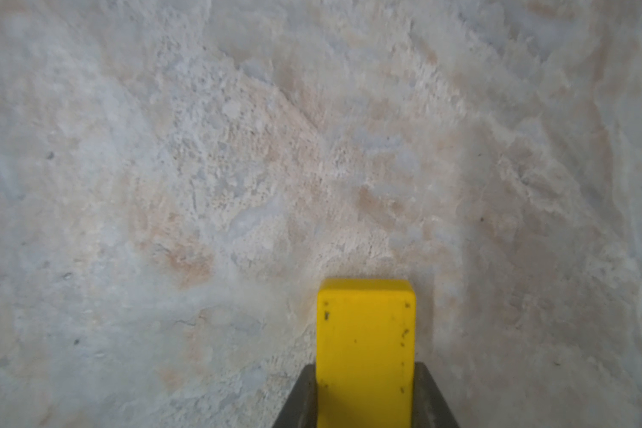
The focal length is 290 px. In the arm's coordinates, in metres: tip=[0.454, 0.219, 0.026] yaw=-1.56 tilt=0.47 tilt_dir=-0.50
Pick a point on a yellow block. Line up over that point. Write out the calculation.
Yellow block: at (367, 311)
Going straight down, the gripper lands at: (363, 376)
Error right in the image ~ -0.003 m
Error up in the image ~ 0.025 m
Image right, in the arm's axes = (cos(yaw), sin(yaw)) = (cos(-1.56), sin(-1.56)) = (0.011, -1.000)
Image up, in the arm's axes = (-sin(yaw), cos(yaw)) = (1.000, 0.011)
Move = error right * image right + error up * image up = -0.003 * (0.011, -1.000) + 0.025 * (1.000, 0.011) = (0.025, 0.003) m
Target = tip + move = (0.454, 0.219) + (0.025, 0.003) = (0.479, 0.222) m
Length of the move = sqrt(0.025**2 + 0.003**2) = 0.025 m
Already lined up (within 0.02 m)? 0.025 >= 0.02, so no
